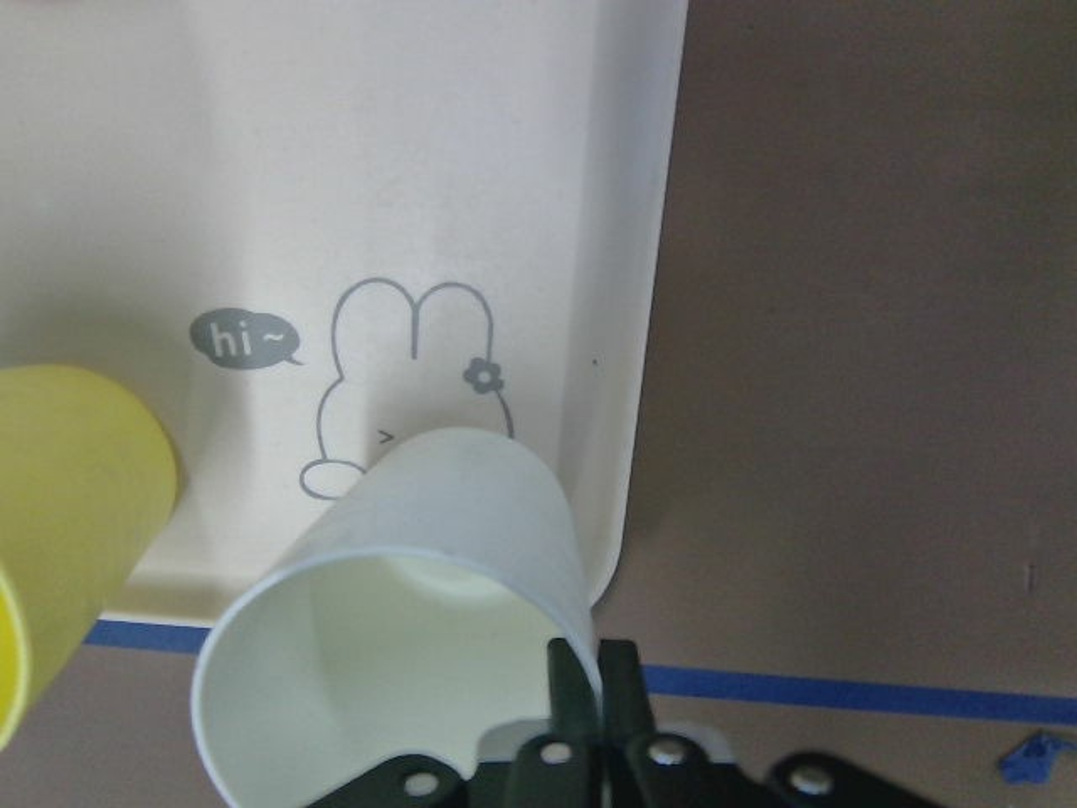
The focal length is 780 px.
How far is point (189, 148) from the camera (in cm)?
19.1
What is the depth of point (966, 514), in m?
0.22
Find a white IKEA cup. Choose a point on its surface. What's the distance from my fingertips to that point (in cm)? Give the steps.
Where the fingertips would meet: at (603, 687), depth ≈ 16.0 cm
White IKEA cup: at (394, 638), depth ≈ 20.1 cm
Ahead = object depth − fingertip depth = 20.1 − 16.0 = 4.1 cm
Right of the fingertips ≈ -5.1 cm
Down from the fingertips ≈ 0.2 cm
Straight-line distance = √(ahead² + right² + down²) = √(4.1² + (-5.1)² + 0.2²) = 6.5 cm
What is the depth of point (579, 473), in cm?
21.5
